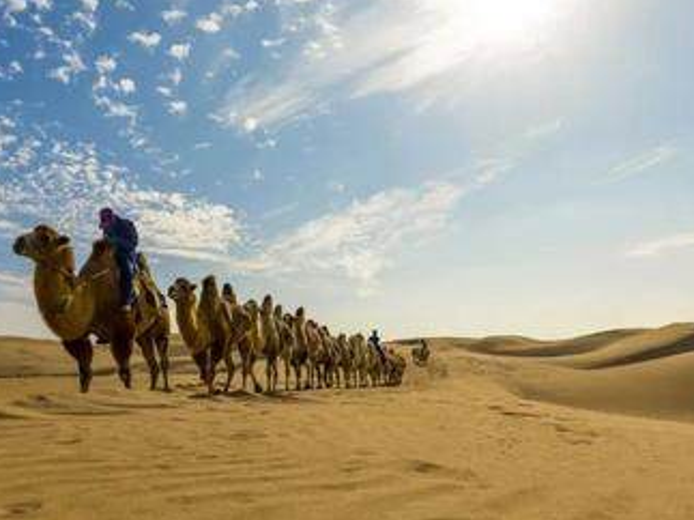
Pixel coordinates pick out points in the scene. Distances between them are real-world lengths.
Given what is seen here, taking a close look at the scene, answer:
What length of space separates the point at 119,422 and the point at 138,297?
4.31 m

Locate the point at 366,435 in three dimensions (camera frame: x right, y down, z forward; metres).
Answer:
(0.14, 1.53, 6.32)

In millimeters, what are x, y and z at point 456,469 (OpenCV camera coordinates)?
(656, 1318, 4654)

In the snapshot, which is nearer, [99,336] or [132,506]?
[132,506]

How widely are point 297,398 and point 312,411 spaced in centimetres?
446

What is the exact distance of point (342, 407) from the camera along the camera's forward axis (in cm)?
1006

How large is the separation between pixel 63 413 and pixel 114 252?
3.05m

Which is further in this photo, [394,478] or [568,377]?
[568,377]

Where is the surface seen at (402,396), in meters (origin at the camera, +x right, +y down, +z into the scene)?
(1.01, 2.69, 14.34)

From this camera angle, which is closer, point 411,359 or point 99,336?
point 99,336

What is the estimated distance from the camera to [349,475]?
4.10 meters

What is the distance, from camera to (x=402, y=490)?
12.5ft

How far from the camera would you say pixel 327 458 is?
4.67m

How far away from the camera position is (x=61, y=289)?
27.5 ft

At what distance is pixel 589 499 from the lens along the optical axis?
4.15 meters

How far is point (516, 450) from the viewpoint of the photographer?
628 centimetres

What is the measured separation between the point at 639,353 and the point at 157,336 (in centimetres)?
3802

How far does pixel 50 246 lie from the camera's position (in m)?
8.16

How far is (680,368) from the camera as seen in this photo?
2589cm

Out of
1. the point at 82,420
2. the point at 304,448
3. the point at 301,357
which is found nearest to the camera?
the point at 304,448

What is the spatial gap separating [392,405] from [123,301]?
14.5 ft

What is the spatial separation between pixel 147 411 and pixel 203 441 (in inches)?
103

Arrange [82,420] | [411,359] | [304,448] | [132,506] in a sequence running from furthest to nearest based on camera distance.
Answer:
[411,359] → [82,420] → [304,448] → [132,506]
